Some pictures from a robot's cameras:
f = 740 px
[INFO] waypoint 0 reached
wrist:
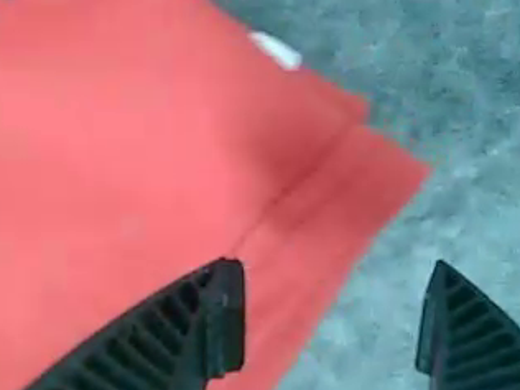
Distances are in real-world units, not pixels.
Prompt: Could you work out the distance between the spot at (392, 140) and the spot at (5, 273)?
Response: ~0.09 meters.

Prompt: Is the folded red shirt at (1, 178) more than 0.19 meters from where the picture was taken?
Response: No.

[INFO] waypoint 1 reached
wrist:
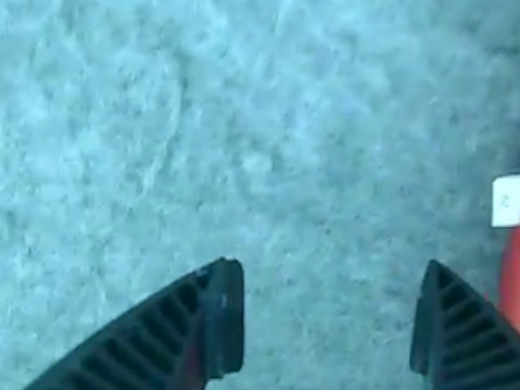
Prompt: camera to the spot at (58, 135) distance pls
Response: ~0.24 meters.

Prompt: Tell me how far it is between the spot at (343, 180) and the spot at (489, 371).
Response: ~0.14 meters.

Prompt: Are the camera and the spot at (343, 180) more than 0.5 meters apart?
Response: No.

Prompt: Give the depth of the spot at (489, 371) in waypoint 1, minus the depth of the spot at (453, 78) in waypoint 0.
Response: -0.06 meters.

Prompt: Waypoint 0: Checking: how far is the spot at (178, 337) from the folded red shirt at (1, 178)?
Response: ~0.06 meters.

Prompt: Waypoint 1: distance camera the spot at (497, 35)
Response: ~0.22 meters.

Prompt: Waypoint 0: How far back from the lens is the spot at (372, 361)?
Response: ~0.18 meters.

